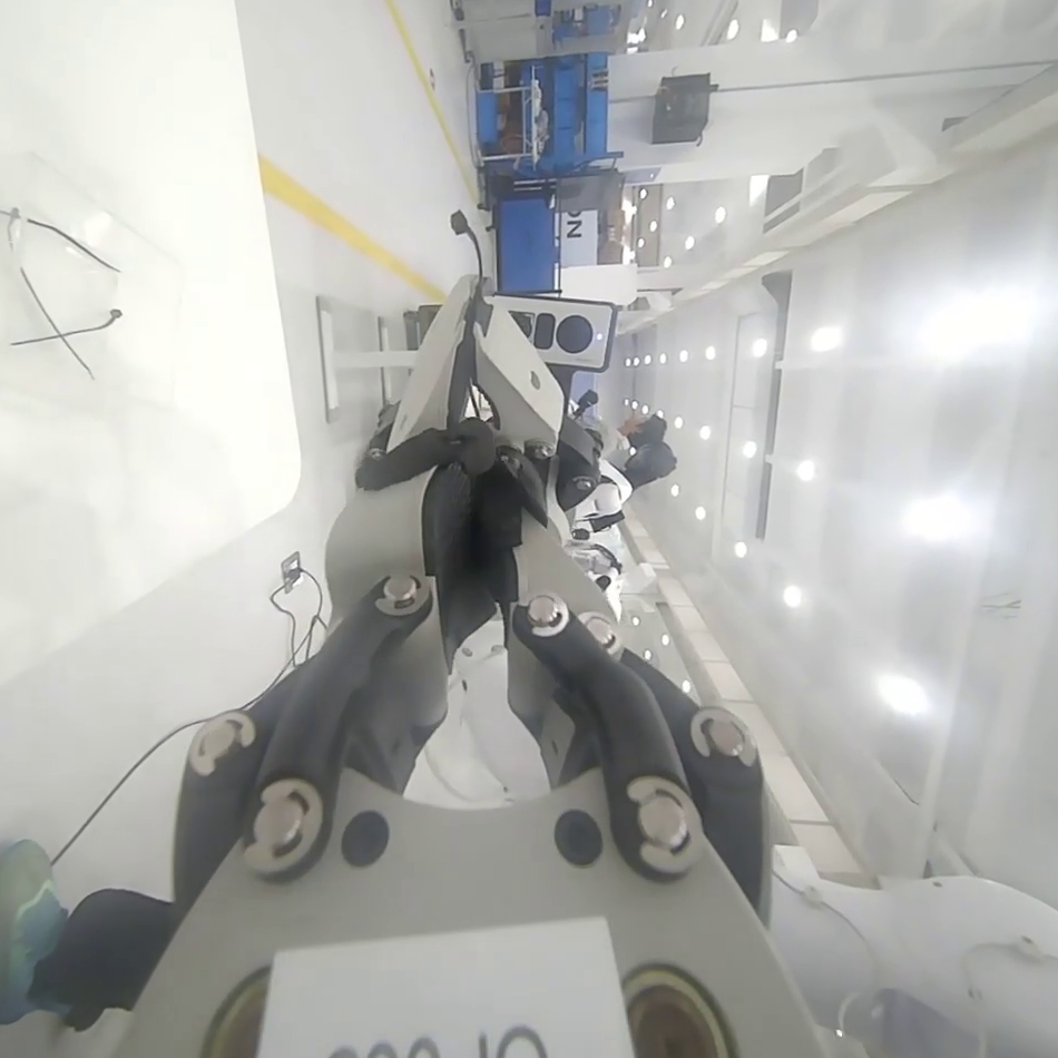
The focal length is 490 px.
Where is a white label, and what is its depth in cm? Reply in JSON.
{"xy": [529, 1000], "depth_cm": 4.6}
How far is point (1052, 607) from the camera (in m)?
3.307
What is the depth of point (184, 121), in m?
0.363
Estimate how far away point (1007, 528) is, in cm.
358.0
